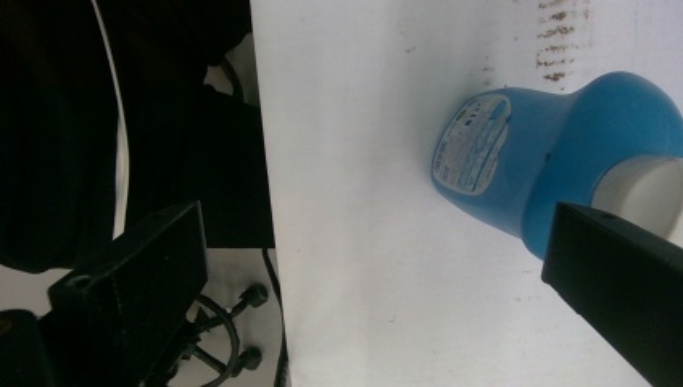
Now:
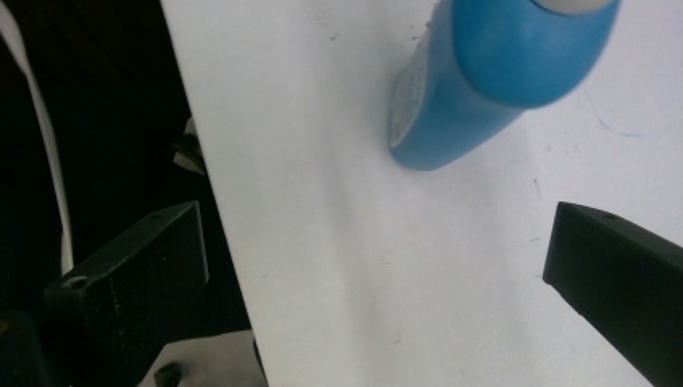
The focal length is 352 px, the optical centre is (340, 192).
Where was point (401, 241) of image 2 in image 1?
[417, 248]
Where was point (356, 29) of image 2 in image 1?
[433, 47]
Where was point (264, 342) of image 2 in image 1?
[287, 299]
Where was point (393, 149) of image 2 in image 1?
[436, 180]
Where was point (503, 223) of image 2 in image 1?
[505, 253]
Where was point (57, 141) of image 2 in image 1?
[119, 72]
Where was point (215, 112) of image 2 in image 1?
[281, 98]
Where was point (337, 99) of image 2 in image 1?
[397, 112]
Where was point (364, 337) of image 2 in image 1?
[367, 313]
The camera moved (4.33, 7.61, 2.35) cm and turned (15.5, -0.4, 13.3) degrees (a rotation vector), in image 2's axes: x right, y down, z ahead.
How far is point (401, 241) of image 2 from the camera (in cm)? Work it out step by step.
In image 1: (417, 248)
Lens distortion: small
Corrected for the turn = (417, 248) rotated by (-15.5, 0.4, -13.3) degrees = (449, 330)
Parallax in y = 330 - 241 = 89 px
Pixels from centre = 330 - 192 = 138 px
Depth = (focal length * move down - pixels from centre * move ahead) / parallax = (352 * 7.61 - 138 * 2.35) / 89 = (2678.72 - 324.3) / 89 = 2354.42 / 89 = 26.5 cm
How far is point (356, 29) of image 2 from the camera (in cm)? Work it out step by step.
In image 1: (433, 47)
Lens distortion: small
Corrected for the turn = (433, 47) rotated by (-15.5, 0.4, -13.3) degrees = (406, 133)
Parallax in y = 133 - 29 = 104 px
Pixels from centre = 133 - 192 = -59 px
Depth = (focal length * move down - pixels from centre * move ahead) / parallax = (352 * 7.61 - (-59) * 2.35) / 104 = (2678.72 - (-138.65)) / 104 = 2817.37 / 104 = 27.1 cm
